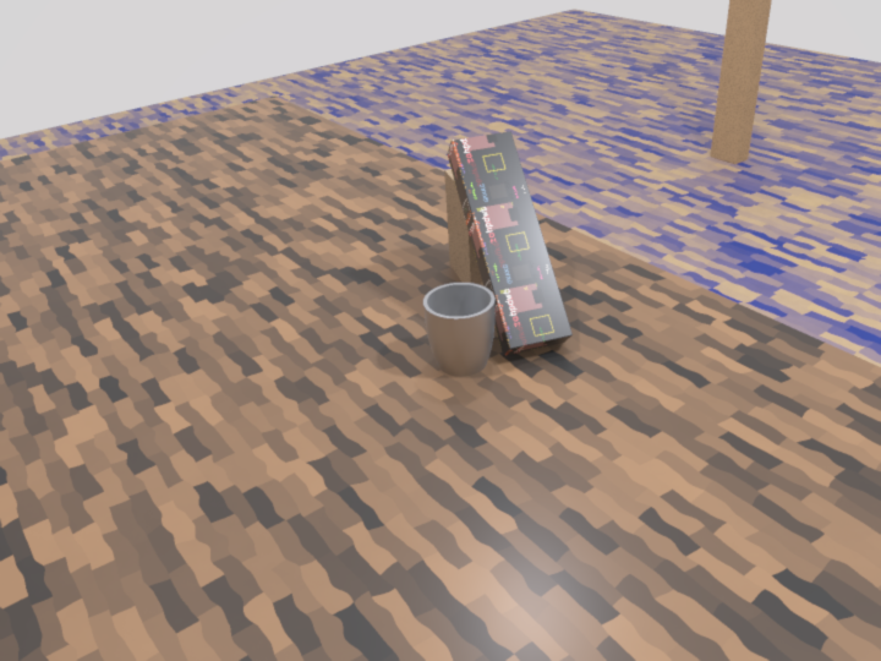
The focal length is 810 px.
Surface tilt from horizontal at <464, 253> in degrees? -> approximately 90 degrees
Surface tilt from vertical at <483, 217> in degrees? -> approximately 47 degrees
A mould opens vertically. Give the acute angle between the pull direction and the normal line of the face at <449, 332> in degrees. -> approximately 88 degrees
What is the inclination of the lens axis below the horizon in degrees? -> approximately 32 degrees
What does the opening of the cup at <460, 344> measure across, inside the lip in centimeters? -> approximately 5.4 centimetres
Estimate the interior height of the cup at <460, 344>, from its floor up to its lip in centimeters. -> approximately 6.0 centimetres
